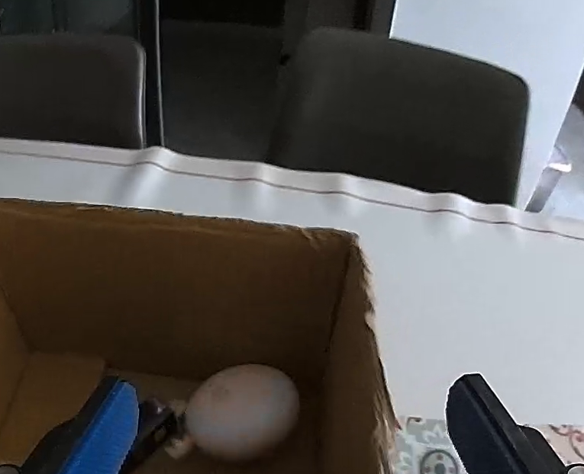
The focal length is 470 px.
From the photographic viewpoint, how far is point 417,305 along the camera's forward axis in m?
0.412

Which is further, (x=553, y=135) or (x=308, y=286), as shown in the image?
(x=553, y=135)

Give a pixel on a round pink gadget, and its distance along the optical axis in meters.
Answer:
(242, 409), 0.271 meters

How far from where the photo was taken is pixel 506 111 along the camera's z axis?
0.640 metres

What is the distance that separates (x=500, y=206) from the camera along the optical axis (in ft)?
1.769

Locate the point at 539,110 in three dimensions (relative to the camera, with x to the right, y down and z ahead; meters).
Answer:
(0.772, -0.402, 1.294)

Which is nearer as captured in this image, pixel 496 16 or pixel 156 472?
pixel 156 472

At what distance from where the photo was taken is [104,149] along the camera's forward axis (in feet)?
1.836

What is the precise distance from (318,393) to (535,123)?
1.351 m

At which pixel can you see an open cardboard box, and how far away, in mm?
(162,280), 261 mm

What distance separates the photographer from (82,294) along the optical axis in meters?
0.272

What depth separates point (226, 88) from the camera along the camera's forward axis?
2.342 meters

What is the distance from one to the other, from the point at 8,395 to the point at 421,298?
357 mm

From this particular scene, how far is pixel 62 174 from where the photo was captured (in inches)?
20.27

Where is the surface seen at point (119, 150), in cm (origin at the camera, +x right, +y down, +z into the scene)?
(-21.7, -11.0, 56.0)

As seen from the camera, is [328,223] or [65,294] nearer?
[65,294]

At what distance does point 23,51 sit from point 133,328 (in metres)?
0.529

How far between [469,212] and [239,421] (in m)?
0.380

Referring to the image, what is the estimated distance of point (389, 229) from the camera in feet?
1.605
